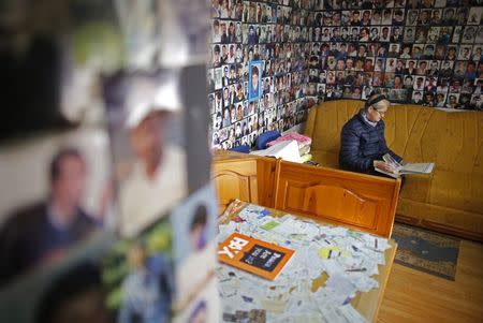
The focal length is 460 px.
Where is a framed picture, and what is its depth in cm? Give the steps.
Pixel: (254, 79)
Opposite edges: (253, 100), (255, 60)
Apparent size = sqrt((255 - 253)^2 + (100 - 60)^2) = 40 px
Real size ≈ 39.0 cm
Depth = focal length * real size / apparent size = 460 * 39.0 / 40 = 448.5 cm
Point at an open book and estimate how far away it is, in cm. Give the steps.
Pixel: (405, 167)
Opposite edges: (375, 167), (432, 169)
Apparent size = sqrt((432 - 375)^2 + (169 - 167)^2) = 57 px
Real size ≈ 52.9 cm
Depth = focal length * real size / apparent size = 460 * 52.9 / 57 = 426.9 cm
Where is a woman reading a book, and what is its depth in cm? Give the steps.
Pixel: (366, 140)
Opposite edges: (362, 172), (374, 94)
Apparent size = sqrt((374 - 362)^2 + (172 - 94)^2) = 79 px
Real size ≈ 72.0 cm
Depth = focal length * real size / apparent size = 460 * 72.0 / 79 = 419.2 cm
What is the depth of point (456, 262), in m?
4.157
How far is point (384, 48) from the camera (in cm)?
535.2
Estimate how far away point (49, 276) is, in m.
1.460
